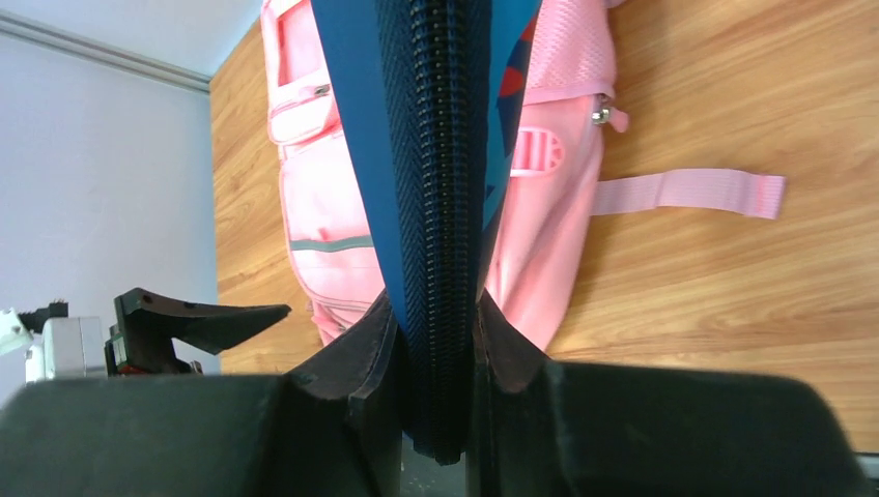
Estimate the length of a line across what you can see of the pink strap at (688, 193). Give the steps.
True span ≈ 2.6 cm
Edge pixels: (688, 207), (689, 169)
Span in the image = √((689 - 688)² + (207 - 169)²) = 38 px
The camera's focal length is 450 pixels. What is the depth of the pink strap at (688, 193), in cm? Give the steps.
Depth = focal length · true span / span in the image = 450 · 2.6 / 38 = 30.8 cm
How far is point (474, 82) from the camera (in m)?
0.074
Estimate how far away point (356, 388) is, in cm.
6.9
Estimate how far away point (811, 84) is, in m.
0.256
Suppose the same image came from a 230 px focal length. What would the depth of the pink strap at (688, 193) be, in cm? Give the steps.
Depth = focal length · true span / span in the image = 230 · 2.6 / 38 = 15.7 cm
